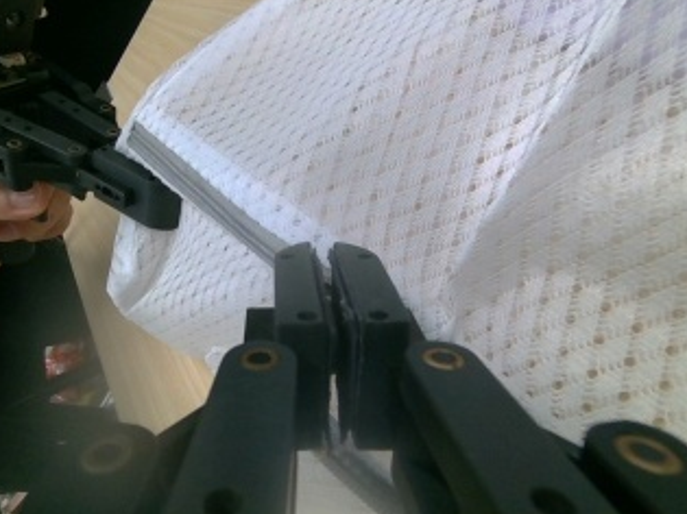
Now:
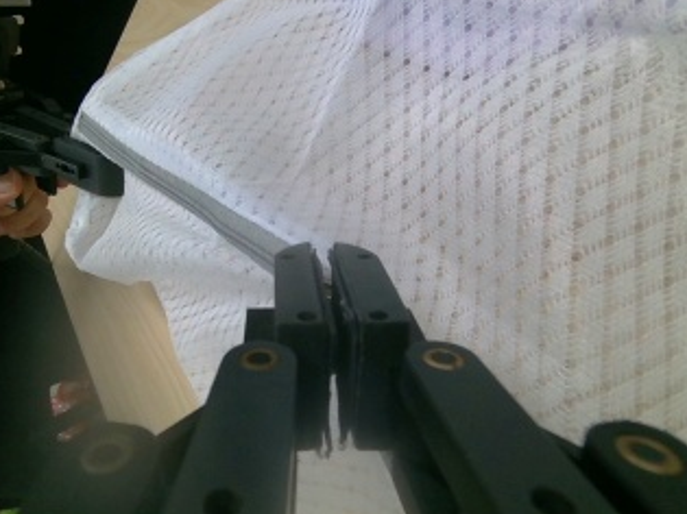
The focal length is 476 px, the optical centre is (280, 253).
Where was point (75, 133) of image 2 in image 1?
[122, 147]
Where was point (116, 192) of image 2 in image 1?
[170, 225]
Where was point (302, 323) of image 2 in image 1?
on the gripper
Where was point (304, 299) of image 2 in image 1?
on the gripper
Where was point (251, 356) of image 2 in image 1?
on the gripper
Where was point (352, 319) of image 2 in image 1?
on the gripper
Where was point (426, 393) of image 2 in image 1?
on the gripper
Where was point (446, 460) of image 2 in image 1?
on the gripper
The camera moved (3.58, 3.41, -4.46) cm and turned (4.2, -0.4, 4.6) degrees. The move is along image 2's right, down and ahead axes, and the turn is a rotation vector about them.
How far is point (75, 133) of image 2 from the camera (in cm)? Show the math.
Match in image 1: (122, 147)
Lens distortion: small
Without the rotation = (122, 147) rotated by (-4.2, 0.4, -4.6) degrees = (121, 196)
Parallax in y = 196 - 133 = 63 px
Pixels from centre = 196 - 253 = -57 px
Depth = (focal length × move down - pixels from centre × move ahead) / parallax = (476 × 3.41 - (-57) × (-4.46)) / 63 = (1623.16 - 254.22) / 63 = 1368.94 / 63 = 21.7 cm
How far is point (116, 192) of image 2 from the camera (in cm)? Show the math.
Match in image 1: (170, 225)
Lens distortion: small
Without the rotation = (170, 225) rotated by (-4.2, 0.4, -4.6) degrees = (173, 269)
Parallax in y = 269 - 192 = 77 px
Pixels from centre = 269 - 253 = 16 px
Depth = (focal length × move down - pixels from centre × move ahead) / parallax = (476 × 3.41 - 16 × (-4.46)) / 77 = (1623.16 - (-71.36)) / 77 = 1694.52 / 77 = 22.0 cm
